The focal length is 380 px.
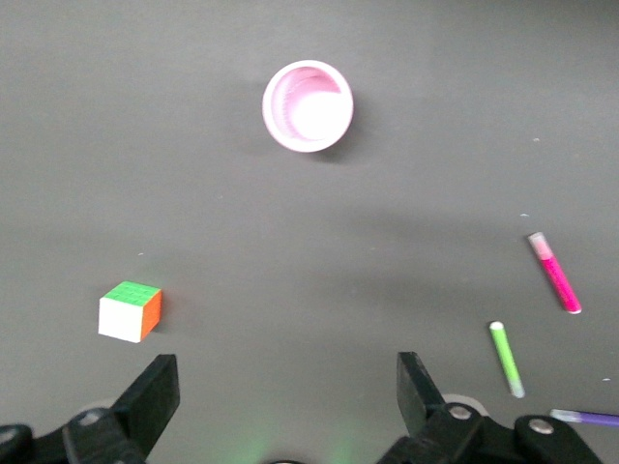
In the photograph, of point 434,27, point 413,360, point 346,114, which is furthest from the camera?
point 434,27

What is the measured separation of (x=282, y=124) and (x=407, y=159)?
169 millimetres

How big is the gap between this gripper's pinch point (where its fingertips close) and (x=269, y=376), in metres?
0.474

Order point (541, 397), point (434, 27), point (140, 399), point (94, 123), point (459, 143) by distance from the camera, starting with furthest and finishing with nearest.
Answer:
point (541, 397) → point (94, 123) → point (459, 143) → point (434, 27) → point (140, 399)

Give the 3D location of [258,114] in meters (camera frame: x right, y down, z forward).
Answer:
(-0.069, -0.157, 0.483)

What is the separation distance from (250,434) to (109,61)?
613 mm

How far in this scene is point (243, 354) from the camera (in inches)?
23.49

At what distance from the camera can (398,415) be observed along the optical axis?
1.978 ft

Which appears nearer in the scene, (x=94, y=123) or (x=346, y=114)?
(x=346, y=114)

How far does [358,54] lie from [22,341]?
703 millimetres

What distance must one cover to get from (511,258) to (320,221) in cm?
26.5

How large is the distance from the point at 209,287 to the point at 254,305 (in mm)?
74

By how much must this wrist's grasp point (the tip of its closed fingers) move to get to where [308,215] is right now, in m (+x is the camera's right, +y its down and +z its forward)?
(0.004, -0.091, 0.353)

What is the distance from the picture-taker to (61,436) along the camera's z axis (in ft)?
0.336

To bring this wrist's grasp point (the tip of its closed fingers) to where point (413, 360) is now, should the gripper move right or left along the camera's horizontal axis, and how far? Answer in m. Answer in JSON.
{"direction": "right", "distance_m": 0.048}

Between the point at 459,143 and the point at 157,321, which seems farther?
the point at 157,321

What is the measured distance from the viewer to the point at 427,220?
504 millimetres

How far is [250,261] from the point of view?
1.794 feet

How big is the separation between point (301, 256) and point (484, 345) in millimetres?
301

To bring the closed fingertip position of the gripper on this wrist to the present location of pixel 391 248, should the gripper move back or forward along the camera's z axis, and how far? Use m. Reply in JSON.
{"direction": "forward", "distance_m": 0.356}

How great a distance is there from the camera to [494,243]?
0.504 m

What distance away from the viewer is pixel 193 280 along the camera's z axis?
22.26 inches

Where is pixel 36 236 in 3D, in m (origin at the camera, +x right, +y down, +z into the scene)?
(-0.423, 0.000, 0.569)

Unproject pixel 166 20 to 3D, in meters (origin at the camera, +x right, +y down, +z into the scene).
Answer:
(-0.180, -0.266, 0.459)

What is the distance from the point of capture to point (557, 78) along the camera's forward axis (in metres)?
0.437

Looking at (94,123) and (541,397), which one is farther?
(541,397)

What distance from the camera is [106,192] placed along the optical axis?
0.536 m
